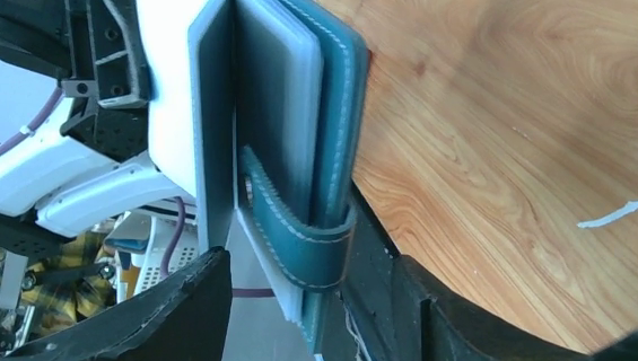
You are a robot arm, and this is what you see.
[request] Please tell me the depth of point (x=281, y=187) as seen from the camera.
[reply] About 126 millimetres
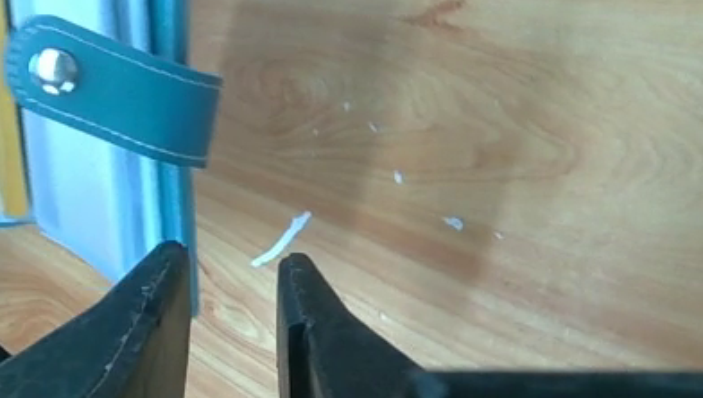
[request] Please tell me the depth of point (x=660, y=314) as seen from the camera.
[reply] About 216 millimetres
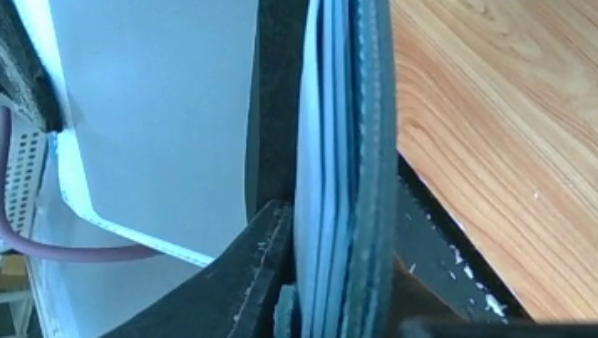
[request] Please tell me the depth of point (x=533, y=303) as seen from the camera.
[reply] About 275 millimetres
